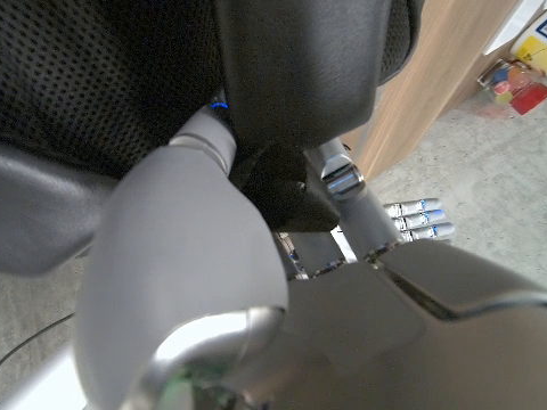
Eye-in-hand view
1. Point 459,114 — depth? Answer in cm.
92.1 centimeters
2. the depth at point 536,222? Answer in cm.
78.1 centimeters
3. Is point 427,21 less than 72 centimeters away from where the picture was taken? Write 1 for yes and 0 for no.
1
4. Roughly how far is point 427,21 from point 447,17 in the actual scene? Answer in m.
0.045 meters
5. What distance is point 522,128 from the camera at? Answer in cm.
88.2 centimeters
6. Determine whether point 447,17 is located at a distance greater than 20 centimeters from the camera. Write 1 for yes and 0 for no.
1
